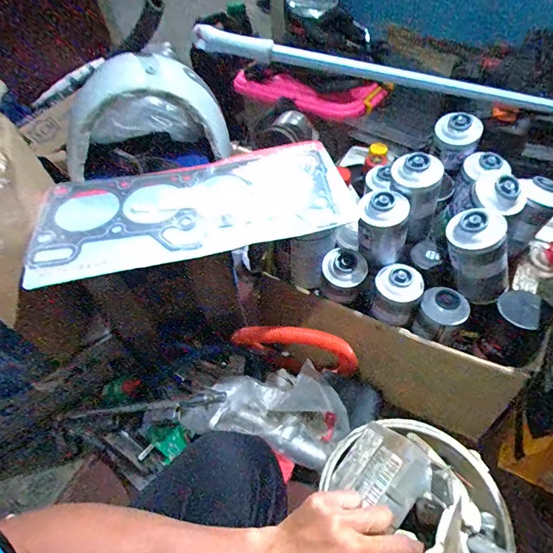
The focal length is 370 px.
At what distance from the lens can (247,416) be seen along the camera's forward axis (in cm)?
54.9

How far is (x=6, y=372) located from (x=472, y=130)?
733 millimetres

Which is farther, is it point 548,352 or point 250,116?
point 250,116

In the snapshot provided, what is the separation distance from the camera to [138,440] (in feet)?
1.888

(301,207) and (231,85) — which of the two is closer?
(301,207)

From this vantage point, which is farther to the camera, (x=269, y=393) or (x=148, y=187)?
(x=269, y=393)

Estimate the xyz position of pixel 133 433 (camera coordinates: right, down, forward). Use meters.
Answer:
(-0.222, 0.245, 0.577)

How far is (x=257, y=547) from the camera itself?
0.986 feet

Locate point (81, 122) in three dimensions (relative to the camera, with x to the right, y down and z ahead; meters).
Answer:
(-0.253, -0.199, 0.481)

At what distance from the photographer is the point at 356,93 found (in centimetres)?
77.3

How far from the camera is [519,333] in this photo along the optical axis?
49.5 cm

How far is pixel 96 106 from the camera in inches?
18.19

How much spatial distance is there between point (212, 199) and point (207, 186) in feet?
0.073

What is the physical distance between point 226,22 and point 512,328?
0.896 m

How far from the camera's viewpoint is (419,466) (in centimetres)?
32.2

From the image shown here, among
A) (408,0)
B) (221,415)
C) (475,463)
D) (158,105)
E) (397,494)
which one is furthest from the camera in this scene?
(408,0)

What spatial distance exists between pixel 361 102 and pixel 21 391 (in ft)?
2.634

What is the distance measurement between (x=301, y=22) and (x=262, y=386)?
77.7cm

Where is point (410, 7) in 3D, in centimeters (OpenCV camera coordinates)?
(28.9, -58.2, 80.2)

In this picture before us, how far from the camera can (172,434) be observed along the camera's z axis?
55.0 cm

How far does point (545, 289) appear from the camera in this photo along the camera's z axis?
509mm

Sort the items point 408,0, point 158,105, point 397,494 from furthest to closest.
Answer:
point 408,0
point 158,105
point 397,494

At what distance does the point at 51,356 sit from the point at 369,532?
1.460 feet
